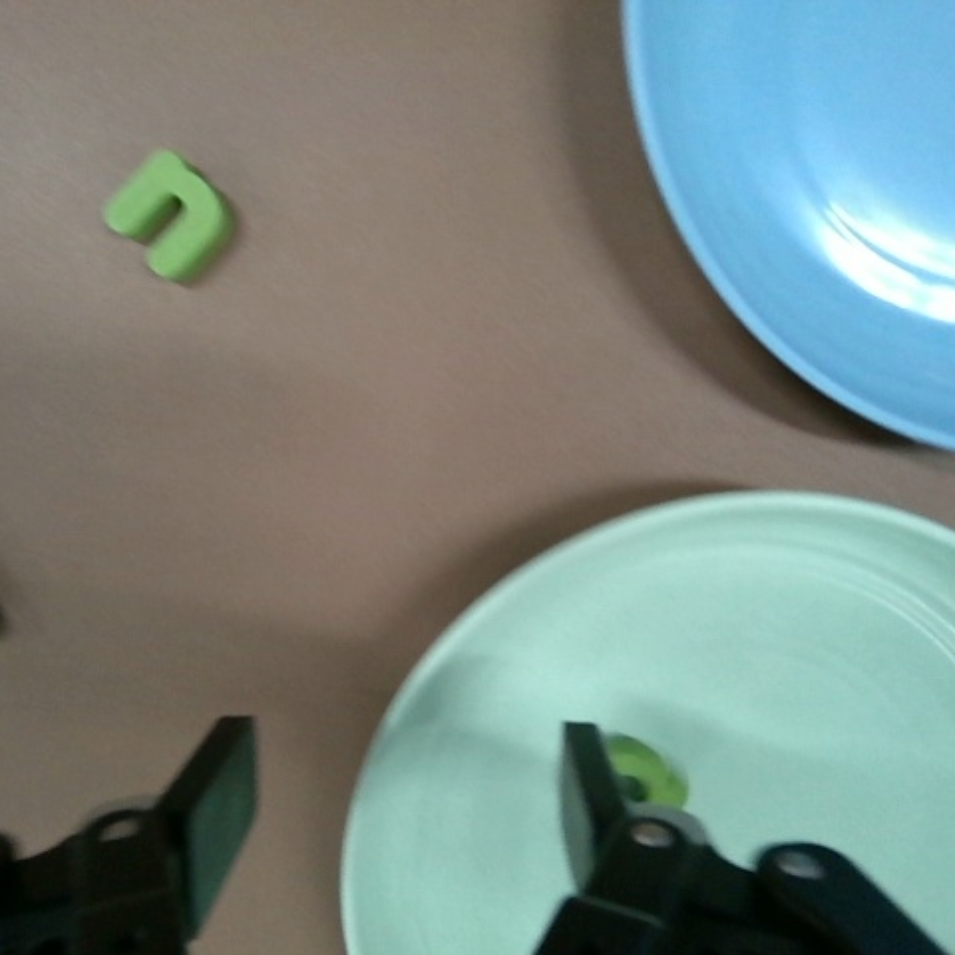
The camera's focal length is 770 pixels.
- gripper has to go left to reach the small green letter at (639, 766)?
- No
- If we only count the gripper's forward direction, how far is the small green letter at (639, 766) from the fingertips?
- Approx. 2.7 centimetres
